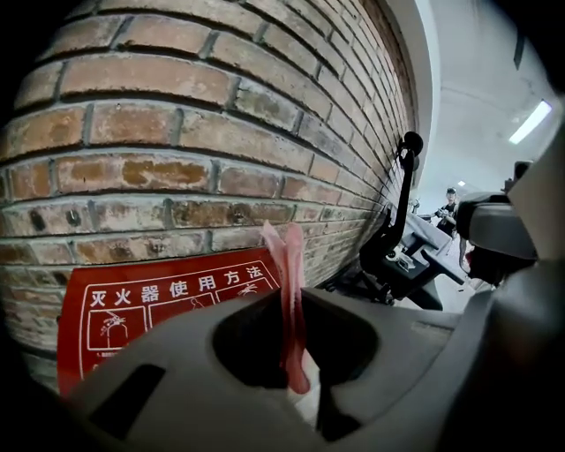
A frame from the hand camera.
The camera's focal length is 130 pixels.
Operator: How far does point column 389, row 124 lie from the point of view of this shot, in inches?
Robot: 15.7 inches
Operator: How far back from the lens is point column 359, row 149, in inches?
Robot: 13.9 inches
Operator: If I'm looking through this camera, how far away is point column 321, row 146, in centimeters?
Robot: 26.3 centimeters
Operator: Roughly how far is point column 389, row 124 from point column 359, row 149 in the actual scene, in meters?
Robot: 0.295 meters
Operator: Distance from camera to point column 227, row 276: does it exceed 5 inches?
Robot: yes
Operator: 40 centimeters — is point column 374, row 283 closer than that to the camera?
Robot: no
